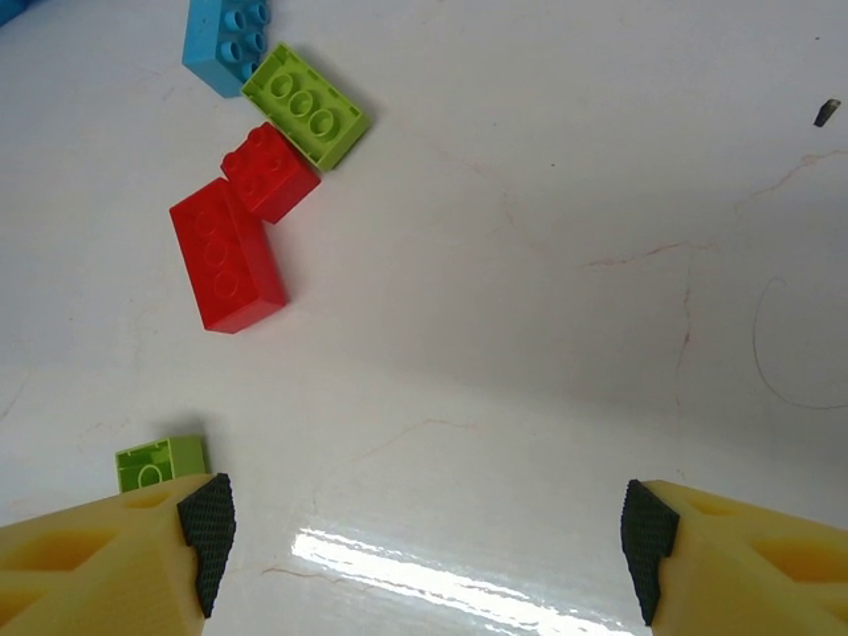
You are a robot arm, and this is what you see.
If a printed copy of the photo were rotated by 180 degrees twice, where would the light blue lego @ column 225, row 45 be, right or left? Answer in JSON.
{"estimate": "left"}
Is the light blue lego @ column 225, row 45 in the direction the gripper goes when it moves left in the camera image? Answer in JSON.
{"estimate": "yes"}
